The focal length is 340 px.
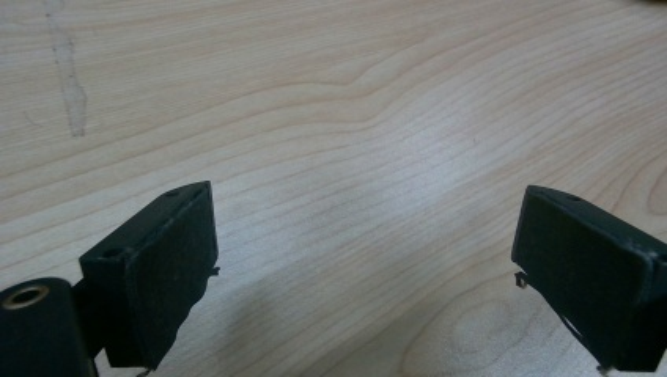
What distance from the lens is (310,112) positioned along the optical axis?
16.0 cm

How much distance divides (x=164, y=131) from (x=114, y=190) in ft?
0.109

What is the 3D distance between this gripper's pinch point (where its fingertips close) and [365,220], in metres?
0.020

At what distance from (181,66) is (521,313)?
0.185 metres

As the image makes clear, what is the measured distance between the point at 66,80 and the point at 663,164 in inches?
11.09

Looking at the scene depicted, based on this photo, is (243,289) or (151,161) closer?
(243,289)

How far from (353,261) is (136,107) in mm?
122

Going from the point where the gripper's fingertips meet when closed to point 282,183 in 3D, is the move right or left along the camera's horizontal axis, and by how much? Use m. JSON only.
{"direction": "left", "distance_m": 0.031}

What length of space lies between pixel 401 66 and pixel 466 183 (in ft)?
0.243

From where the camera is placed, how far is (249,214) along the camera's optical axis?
0.132m

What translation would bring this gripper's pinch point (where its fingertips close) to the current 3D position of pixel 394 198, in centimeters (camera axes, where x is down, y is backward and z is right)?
(-0.3, -2.5, 1.5)

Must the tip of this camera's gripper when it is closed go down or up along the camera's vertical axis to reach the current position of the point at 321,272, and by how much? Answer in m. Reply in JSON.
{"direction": "down", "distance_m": 0.022}

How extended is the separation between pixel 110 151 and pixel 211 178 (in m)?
0.046

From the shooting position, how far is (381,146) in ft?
0.496

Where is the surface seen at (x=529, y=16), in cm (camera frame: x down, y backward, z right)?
(-10.7, -20.9, 12.1)

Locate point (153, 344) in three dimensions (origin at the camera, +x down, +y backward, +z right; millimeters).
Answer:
(30, -66, -35)

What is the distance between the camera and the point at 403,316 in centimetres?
11.5

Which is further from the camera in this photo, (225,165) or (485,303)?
(225,165)

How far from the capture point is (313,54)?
7.15 inches

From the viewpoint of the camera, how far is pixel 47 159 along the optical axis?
0.141 m

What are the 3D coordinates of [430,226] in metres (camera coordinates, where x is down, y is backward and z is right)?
(0.015, -0.133, 0.038)

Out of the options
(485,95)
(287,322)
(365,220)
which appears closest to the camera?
(287,322)

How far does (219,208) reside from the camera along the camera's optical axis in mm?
133

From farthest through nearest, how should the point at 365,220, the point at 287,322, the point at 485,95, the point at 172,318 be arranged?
the point at 485,95 > the point at 365,220 > the point at 287,322 > the point at 172,318

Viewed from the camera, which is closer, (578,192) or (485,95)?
(578,192)

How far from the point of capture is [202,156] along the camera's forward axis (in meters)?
0.145

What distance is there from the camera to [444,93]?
17.0 centimetres
